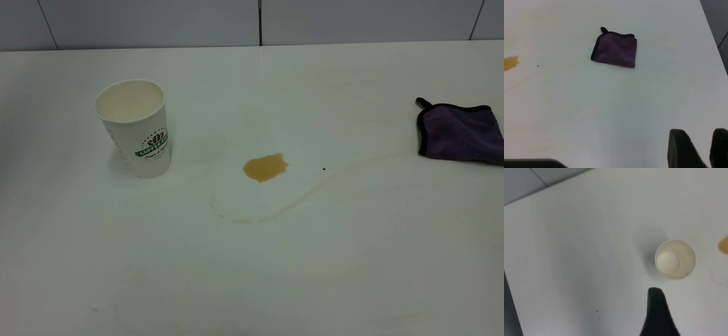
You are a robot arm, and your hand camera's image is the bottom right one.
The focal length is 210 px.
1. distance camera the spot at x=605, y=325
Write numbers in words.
twenty-three inches
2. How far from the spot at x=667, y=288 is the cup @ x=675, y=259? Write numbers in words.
three inches
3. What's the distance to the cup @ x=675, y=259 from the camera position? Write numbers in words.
twenty-three inches
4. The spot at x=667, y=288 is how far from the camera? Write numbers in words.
twenty-three inches
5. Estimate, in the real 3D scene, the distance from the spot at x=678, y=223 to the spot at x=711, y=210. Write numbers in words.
four inches
